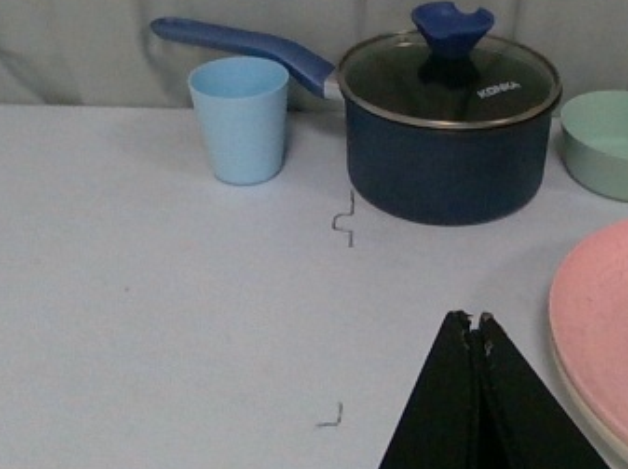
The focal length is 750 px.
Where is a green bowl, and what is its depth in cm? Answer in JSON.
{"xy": [625, 123], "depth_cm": 65.1}
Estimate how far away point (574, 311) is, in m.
0.451
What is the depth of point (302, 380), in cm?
42.3
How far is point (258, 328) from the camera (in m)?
0.460
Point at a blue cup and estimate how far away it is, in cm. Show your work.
Location: (248, 136)
Edge pixels: (238, 56), (238, 183)
Span in pixels = 183 - 56 = 127 px
Actual span ≈ 10.3 cm
Depth = focal length · actual span / span in pixels = 750 · 10.3 / 127 = 60.8 cm
